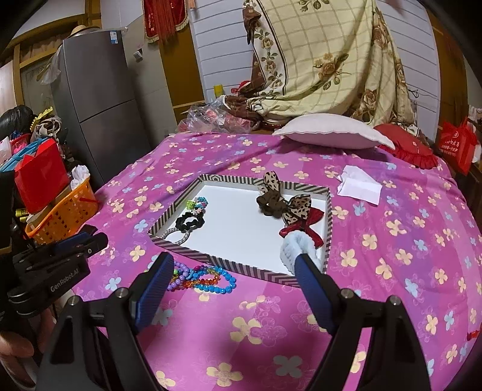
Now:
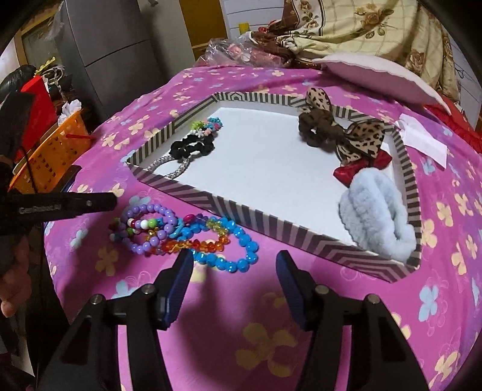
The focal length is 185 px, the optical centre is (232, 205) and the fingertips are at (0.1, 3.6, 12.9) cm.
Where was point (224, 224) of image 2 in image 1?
[217, 270]
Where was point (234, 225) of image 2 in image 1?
[222, 269]
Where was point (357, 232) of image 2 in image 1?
[289, 266]
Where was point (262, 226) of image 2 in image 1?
[236, 269]
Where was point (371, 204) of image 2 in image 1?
[292, 252]
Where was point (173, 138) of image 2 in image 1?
[175, 214]
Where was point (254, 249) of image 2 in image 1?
[233, 281]
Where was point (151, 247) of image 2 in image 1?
[176, 285]
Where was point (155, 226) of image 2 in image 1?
[177, 273]
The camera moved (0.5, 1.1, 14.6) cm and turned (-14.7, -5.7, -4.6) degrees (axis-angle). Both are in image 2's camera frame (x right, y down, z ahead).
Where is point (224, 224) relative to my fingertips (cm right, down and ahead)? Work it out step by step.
Same point in image 1: (217, 270)
Lens distortion: small
With the camera's turn undone = (217, 270) rotated by (14.7, 5.7, 4.6) degrees = (233, 219)
Shift in x = 233 - 224 = 9 px, too small to triangulate
Depth by eye ≈ 16.6 cm
Right of the camera = (x - centre x) * depth / focal length = (224 - 232) * 16.6 / 185 = -0.7 cm
Down from the camera = (y - centre y) * depth / focal length = (224 - 205) * 16.6 / 185 = 1.7 cm
From the fingertips = (right, down, depth) - fingertips = (-0.7, 1.7, 16.6) - (0.1, 3.6, 12.9) = (-0.8, -1.9, 3.7) cm
Is that point where the fingertips would close? no
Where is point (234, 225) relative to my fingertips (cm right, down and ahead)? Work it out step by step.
Same point in image 1: (222, 269)
Lens distortion: small
With the camera's turn undone = (222, 269) rotated by (14.7, 5.7, 4.6) degrees = (238, 219)
Shift in y = 219 - 225 = -6 px, too small to triangulate
Depth by eye ≈ 16.3 cm
Right of the camera = (x - centre x) * depth / focal length = (234 - 232) * 16.3 / 185 = 0.2 cm
Down from the camera = (y - centre y) * depth / focal length = (225 - 205) * 16.3 / 185 = 1.8 cm
From the fingertips = (right, down, depth) - fingertips = (0.2, 1.8, 16.3) - (0.1, 3.6, 12.9) = (0.1, -1.8, 3.4) cm
Is that point where the fingertips would close? no
